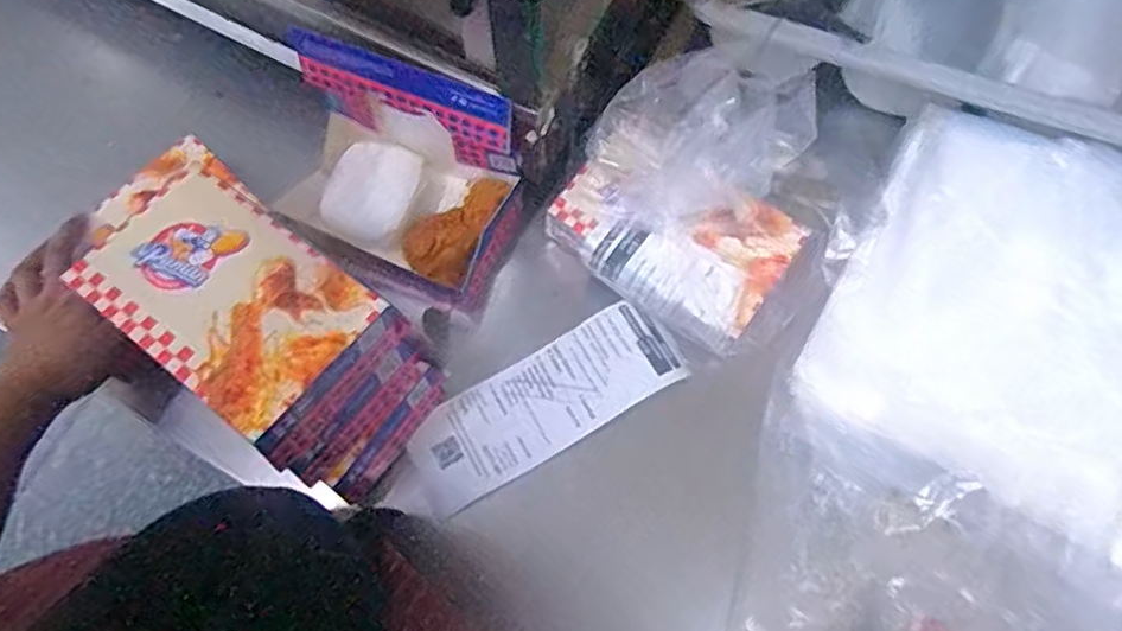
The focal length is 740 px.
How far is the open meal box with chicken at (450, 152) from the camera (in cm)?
59.2
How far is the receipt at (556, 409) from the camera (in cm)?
58.1
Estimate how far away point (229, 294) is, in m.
0.46
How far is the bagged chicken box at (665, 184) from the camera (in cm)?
55.1
